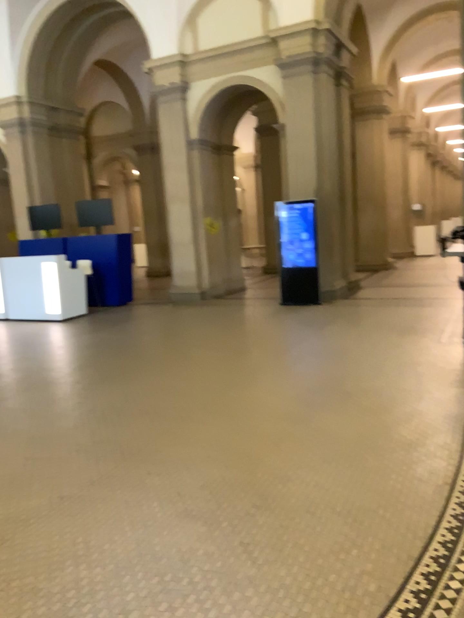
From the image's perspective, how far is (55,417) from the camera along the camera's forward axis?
162 inches

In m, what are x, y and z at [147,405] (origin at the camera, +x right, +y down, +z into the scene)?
(-0.70, 0.81, 4.26)

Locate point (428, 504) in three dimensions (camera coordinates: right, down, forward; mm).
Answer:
(957, 971, 2545)

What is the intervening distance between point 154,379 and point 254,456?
1.98 m

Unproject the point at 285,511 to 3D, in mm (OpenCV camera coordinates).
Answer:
(260, 1018, 2574)

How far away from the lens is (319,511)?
100 inches

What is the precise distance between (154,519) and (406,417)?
1943mm

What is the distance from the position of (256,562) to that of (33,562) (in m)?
1.00

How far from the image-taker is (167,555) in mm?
2299

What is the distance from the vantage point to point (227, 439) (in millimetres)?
3500

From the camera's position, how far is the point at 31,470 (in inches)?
127

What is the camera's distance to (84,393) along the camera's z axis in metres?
4.67

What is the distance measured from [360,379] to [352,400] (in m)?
0.54

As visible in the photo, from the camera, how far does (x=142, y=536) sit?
2.45 metres

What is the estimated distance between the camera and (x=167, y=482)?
9.68ft

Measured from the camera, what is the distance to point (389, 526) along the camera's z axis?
239 cm
